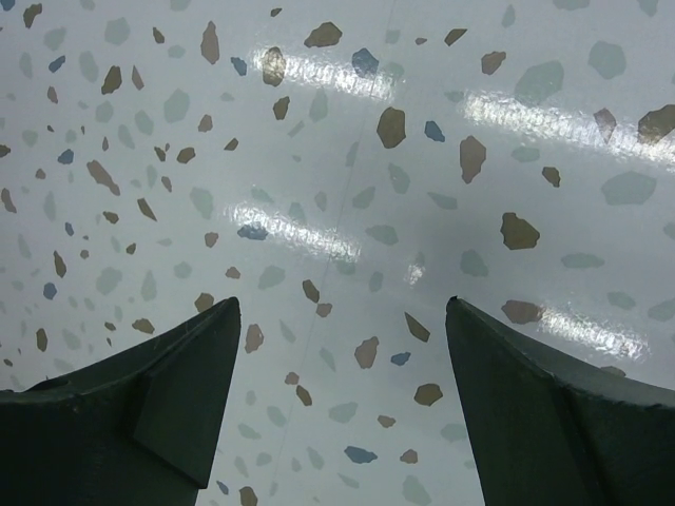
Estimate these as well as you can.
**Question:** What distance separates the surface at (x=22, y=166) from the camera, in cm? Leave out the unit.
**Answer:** 29

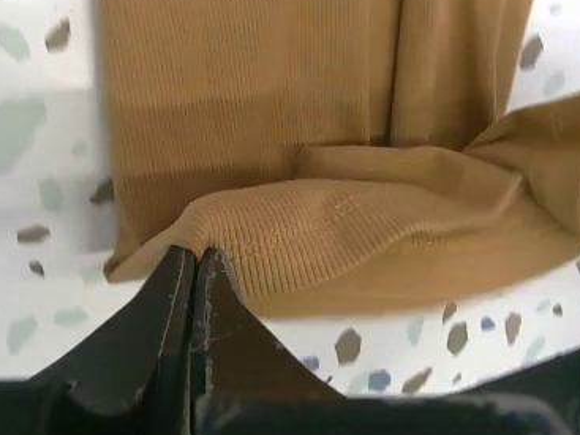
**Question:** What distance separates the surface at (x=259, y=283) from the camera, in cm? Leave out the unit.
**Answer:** 15

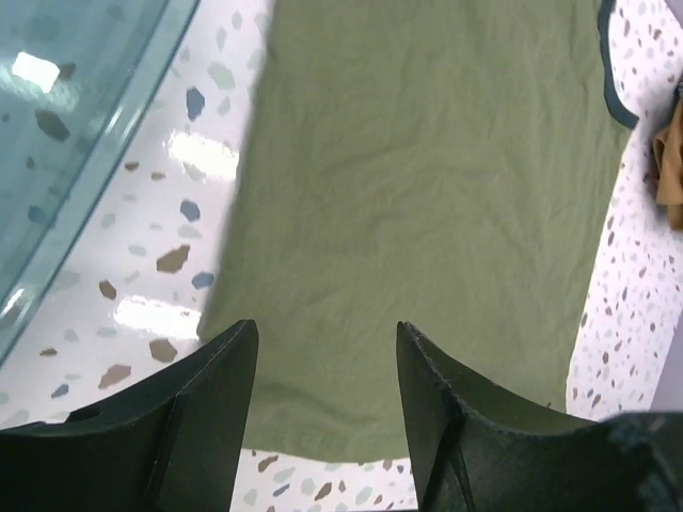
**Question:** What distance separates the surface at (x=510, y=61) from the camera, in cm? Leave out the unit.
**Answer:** 42

